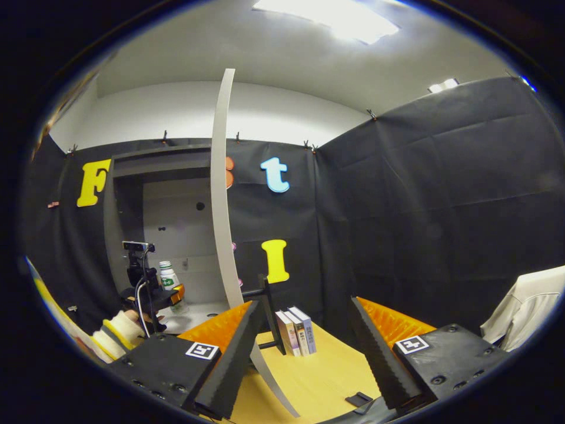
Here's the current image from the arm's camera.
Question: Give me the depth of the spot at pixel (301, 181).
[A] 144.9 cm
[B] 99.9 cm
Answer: B

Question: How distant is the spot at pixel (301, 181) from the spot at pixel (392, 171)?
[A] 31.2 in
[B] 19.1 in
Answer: B

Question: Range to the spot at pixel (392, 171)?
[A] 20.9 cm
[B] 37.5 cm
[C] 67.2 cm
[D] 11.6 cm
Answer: C

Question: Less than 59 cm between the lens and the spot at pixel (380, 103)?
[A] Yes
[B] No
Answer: B

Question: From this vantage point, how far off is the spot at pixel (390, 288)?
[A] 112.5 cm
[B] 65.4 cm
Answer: B

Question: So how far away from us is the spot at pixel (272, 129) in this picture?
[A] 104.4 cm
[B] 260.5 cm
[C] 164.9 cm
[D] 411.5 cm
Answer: A

